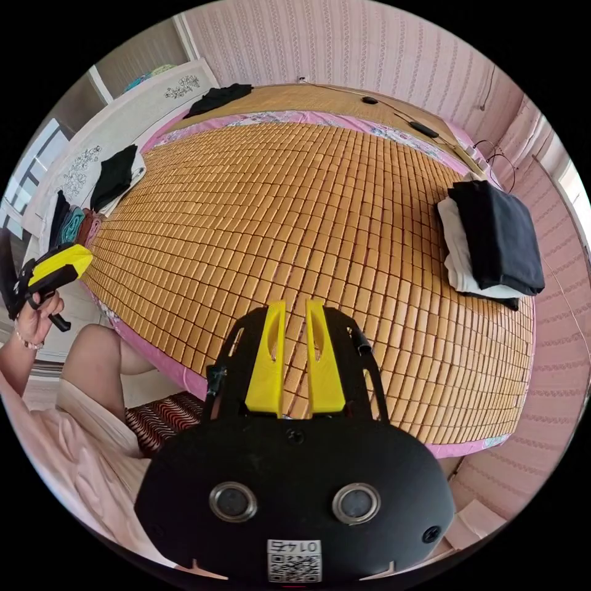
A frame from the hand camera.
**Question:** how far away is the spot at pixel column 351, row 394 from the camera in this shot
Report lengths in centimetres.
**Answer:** Approximately 6.1 centimetres.

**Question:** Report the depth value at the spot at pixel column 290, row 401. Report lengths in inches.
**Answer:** Looks like 8.5 inches.

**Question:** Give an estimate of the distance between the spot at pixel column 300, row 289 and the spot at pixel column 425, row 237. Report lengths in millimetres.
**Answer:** Around 255 millimetres.

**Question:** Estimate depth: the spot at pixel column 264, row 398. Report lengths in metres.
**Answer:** 0.061 metres or so.

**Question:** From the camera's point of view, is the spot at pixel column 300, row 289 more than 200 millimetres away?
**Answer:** yes

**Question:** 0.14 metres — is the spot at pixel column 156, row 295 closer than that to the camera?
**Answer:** no

